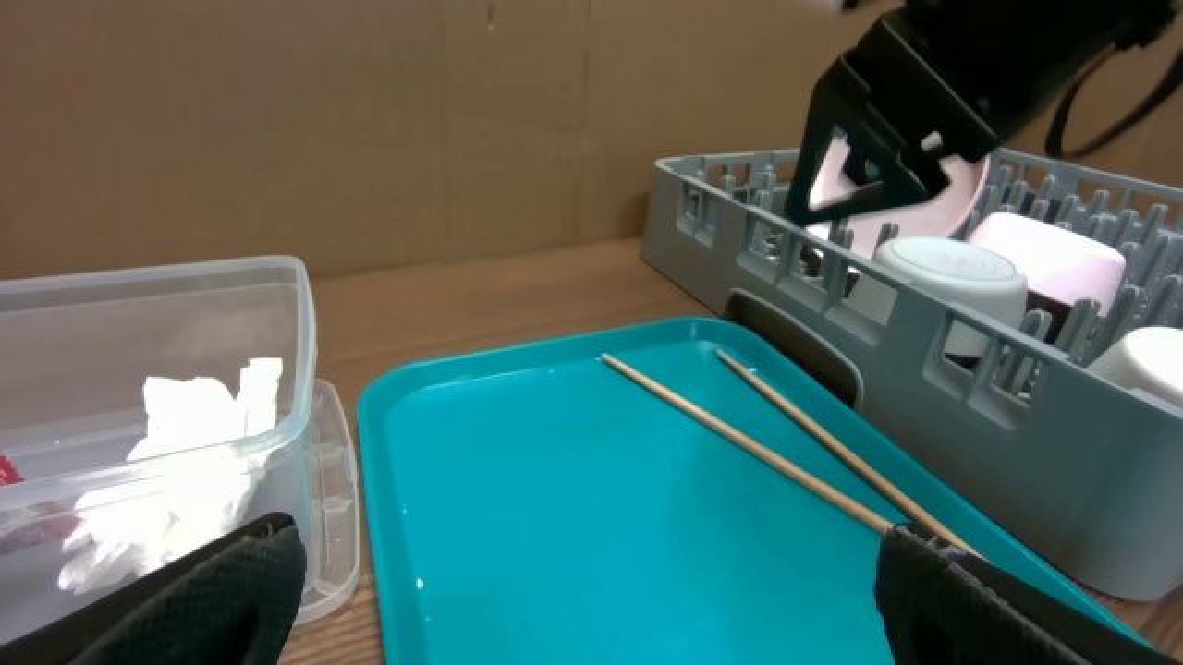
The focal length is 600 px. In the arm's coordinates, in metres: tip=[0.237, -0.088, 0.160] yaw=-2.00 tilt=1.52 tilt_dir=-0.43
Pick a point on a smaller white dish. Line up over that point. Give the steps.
Smaller white dish: at (958, 270)
Spot straight below the gripper: below the picture
Offset right in the picture ≈ 0.255 m
Offset up in the picture ≈ 0.316 m
Picture right, in the arm's axes = (cos(yaw), sin(yaw)) = (cos(-2.00), sin(-2.00)) = (-0.416, -0.909)
Picture up, in the arm's axes = (-sin(yaw), cos(yaw)) = (0.909, -0.416)
Move = offset right × picture right + offset up × picture up = 0.255 × (-0.416, -0.909) + 0.316 × (0.909, -0.416) = (0.181, -0.363) m
Goal = tip + move = (0.237, -0.088) + (0.181, -0.363) = (0.418, -0.451) m
Length of the move = √(0.181² + (-0.363)²) = 0.406 m
Lined up before the move (within 0.02 m)? 0.406 ≥ 0.02, so no
